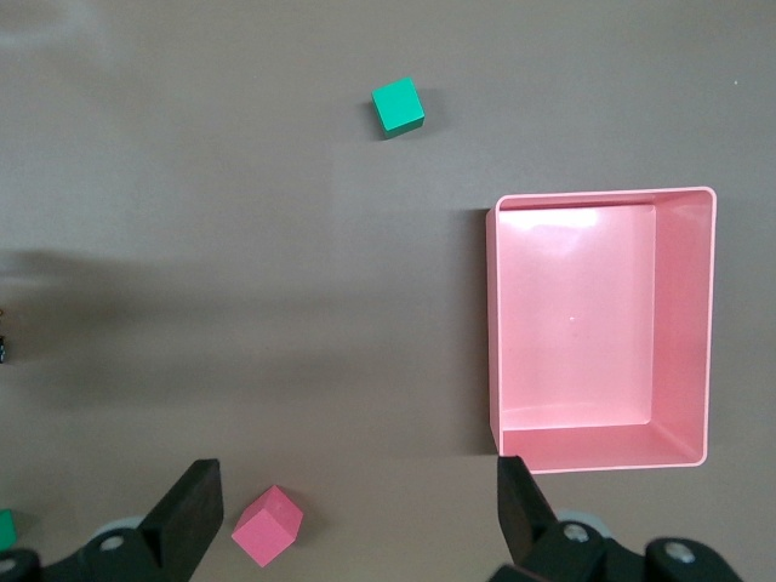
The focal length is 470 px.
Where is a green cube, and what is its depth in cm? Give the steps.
Pixel: (398, 108)
Opposite edges: (389, 84), (406, 131)
Size in the image = √((406 - 389)² + (131 - 84)²) = 50 px
Real size ≈ 5.6 cm
Depth = focal length · real size / size in the image = 470 · 5.6 / 50 = 52.6 cm
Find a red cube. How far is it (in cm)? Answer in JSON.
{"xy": [268, 524], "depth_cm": 59.1}
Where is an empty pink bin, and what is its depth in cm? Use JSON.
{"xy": [492, 327], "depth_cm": 58.4}
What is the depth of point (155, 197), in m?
0.61
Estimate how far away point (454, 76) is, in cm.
58.5
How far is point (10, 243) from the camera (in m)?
0.62
